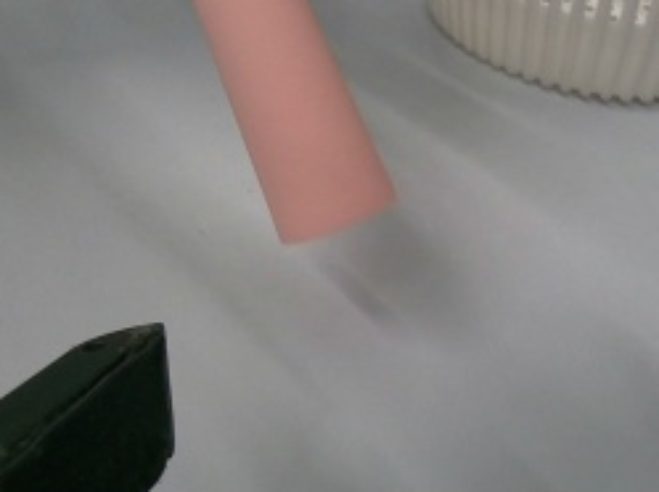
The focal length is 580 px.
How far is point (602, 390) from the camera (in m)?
0.141
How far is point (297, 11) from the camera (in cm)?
13.0
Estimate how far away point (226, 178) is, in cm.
19.8
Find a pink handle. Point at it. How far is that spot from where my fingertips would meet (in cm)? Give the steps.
Where the fingertips would meet: at (438, 332), depth ~ 11.2 cm
Pink handle: at (313, 157), depth ~ 12.5 cm
Forward = object depth - fingertip depth = 12.5 - 11.2 = 1.3 cm
Right of the fingertips ~ -2.6 cm
Down from the fingertips ~ -3.7 cm
Distance = sqrt(forward**2 + right**2 + down**2) = sqrt(1.3**2 + (-2.6)**2 + (-3.7)**2) = 4.7 cm
